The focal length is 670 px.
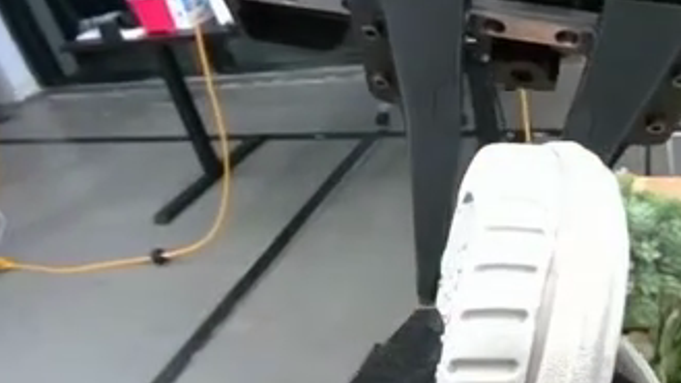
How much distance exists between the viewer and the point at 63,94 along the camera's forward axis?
5241mm

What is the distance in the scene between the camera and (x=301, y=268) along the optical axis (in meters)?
2.421

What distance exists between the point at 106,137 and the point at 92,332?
201.4 centimetres

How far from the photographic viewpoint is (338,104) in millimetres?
3706

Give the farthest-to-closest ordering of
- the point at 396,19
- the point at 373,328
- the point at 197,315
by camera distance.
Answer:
1. the point at 197,315
2. the point at 373,328
3. the point at 396,19

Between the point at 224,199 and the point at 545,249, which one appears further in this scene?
the point at 224,199

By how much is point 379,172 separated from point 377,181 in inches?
3.17

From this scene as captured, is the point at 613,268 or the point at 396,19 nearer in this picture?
the point at 613,268

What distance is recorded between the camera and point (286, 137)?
3.509m

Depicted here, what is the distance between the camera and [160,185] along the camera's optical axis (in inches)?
132.69

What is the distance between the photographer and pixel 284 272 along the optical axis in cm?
243.7

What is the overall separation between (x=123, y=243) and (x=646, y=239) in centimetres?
272.1

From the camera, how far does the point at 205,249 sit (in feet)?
8.906

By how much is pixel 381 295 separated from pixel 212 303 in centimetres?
62.2

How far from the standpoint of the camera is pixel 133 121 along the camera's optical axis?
14.169 ft

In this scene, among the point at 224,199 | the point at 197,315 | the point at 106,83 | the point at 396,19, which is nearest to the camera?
the point at 396,19

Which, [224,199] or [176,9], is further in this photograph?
[224,199]

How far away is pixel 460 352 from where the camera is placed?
0.231 ft

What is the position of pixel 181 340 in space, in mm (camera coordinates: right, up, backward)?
(-515, -490, -2241)

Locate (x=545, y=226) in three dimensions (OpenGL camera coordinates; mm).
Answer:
(24, -4, -76)

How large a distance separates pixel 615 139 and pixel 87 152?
4.175 metres

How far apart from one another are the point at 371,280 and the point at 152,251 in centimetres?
103.1

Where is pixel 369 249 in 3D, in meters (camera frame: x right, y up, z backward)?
(0.109, -0.210, -2.411)
